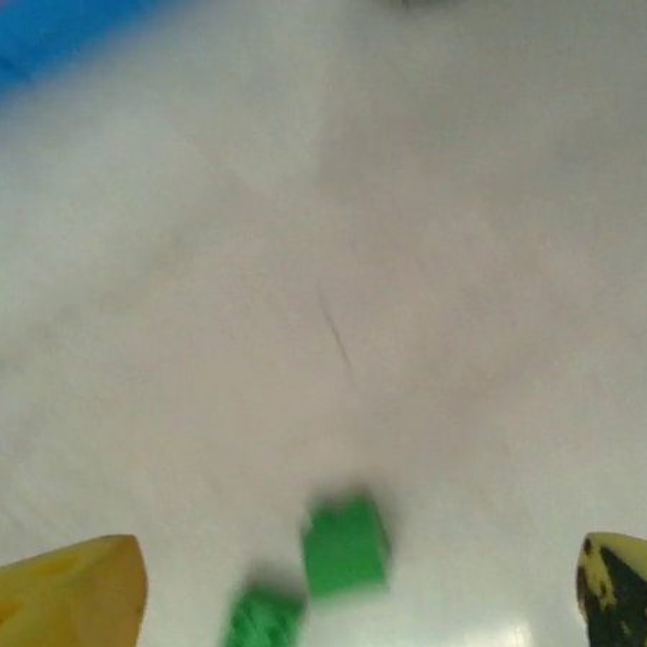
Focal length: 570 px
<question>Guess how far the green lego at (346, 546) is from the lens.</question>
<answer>Depth: 23.0 cm.</answer>
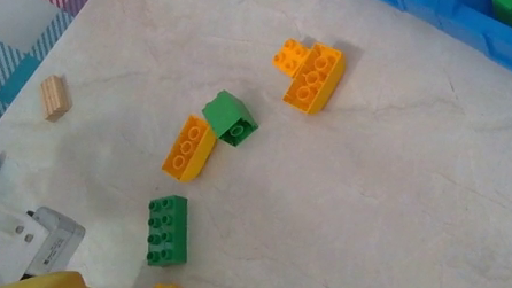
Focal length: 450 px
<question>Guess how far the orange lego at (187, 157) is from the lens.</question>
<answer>Depth: 44.7 cm.</answer>
